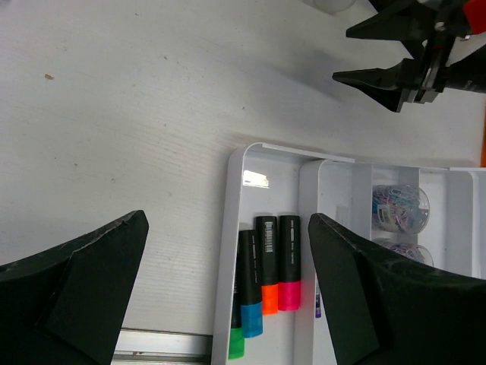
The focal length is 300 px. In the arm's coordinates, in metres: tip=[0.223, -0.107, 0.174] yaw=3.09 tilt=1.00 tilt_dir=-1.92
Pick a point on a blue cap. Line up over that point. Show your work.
Blue cap: at (252, 313)
Going straight down, the gripper lands at: (167, 209)
Error right in the picture ~ 0.079 m
Error up in the picture ~ -0.103 m
Picture right, in the arm's axes = (cos(yaw), sin(yaw)) = (cos(3.09), sin(3.09)) = (-0.999, 0.052)
Picture up, in the arm's axes = (-sin(yaw), cos(yaw)) = (-0.052, -0.999)
Move = error right * picture right + error up * picture up = 0.079 * (-0.999, 0.052) + (-0.103) * (-0.052, -0.999) = (-0.074, 0.107) m
New position = tip + move = (0.223, -0.107) + (-0.074, 0.107) = (0.149, 0.000) m
Length of the move = sqrt((-0.074)**2 + 0.107**2) = 0.130 m
Lined up to begin with (within 0.02 m)? 0.130 >= 0.02, so no
